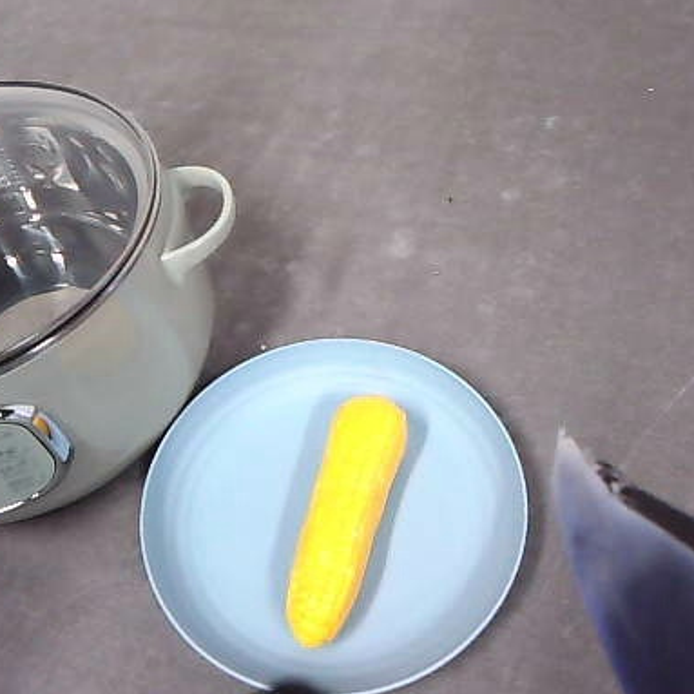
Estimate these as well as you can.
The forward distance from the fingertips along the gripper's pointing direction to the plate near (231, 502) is 26.7 centimeters.
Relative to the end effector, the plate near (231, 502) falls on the left.
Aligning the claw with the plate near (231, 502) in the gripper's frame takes 2.6 centimeters left and 18.6 centimeters down.
